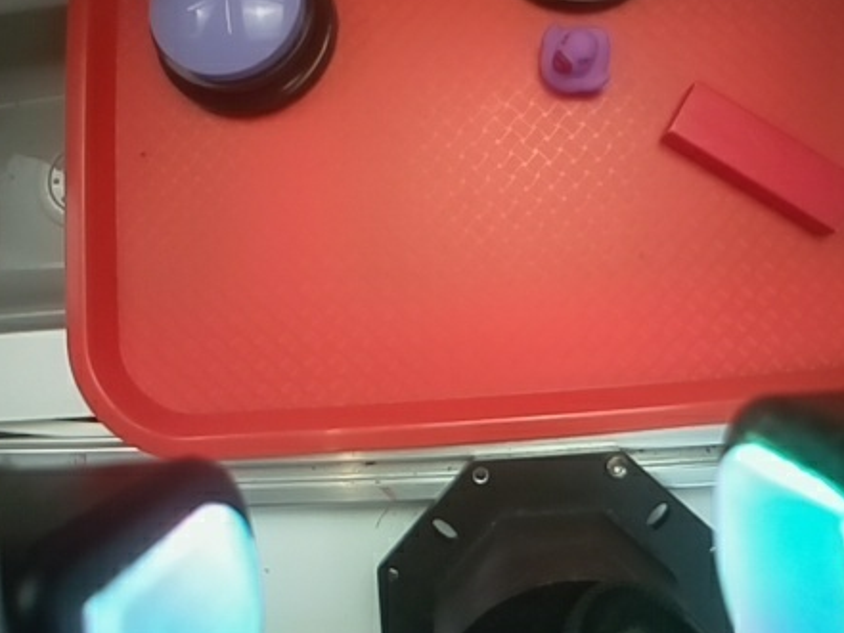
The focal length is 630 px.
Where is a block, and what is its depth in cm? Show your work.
Pixel: (760, 155)
Edges: (744, 192), (782, 130)
Size in the image = √((782 − 744)² + (192 − 130)²) = 73 px
Real size ≈ 3.4 cm
Distance from the camera = focal length × real size ÷ size in the image = 630 × 3.4 ÷ 73 = 29.3 cm
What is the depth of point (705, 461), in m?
0.294
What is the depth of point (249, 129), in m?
0.304
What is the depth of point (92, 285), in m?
0.292
